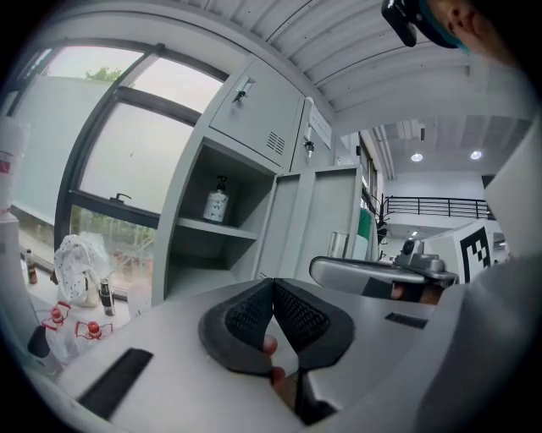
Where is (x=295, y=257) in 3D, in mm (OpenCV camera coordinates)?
(61, 105, 309)

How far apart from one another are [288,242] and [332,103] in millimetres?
1972

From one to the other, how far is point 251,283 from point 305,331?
5.3cm

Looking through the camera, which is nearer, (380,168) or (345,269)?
(345,269)

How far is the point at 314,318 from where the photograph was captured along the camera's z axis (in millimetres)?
60

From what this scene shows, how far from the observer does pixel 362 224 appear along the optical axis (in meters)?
1.331

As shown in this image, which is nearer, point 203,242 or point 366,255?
point 203,242

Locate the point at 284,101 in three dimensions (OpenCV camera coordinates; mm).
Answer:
(54, -465, 411)

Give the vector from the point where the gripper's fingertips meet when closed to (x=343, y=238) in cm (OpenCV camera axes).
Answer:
(15.4, -0.3, 15.5)

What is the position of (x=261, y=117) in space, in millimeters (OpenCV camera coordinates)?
(-34, -321, 356)

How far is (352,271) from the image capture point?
0.303 feet

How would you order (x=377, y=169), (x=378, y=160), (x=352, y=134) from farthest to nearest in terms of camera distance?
(x=377, y=169) > (x=378, y=160) > (x=352, y=134)

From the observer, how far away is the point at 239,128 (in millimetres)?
318

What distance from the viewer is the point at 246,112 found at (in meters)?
0.326

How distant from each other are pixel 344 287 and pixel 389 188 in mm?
7359

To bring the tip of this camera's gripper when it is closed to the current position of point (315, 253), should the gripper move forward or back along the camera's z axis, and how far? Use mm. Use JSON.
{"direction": "forward", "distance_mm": 187}

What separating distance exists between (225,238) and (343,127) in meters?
1.885

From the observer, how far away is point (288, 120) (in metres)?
0.427

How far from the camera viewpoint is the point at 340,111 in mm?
1335

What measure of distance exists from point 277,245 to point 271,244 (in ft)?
0.071

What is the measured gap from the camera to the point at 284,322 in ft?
0.281

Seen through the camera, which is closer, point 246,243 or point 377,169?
point 246,243

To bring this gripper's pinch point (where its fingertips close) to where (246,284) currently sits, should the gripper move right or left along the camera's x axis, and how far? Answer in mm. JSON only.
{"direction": "left", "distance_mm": 28}

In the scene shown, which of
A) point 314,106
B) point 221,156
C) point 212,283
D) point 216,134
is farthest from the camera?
point 314,106

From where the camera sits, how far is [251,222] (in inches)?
19.85

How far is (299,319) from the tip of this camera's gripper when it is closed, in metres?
0.043

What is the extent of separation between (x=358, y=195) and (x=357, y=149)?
279.1 centimetres
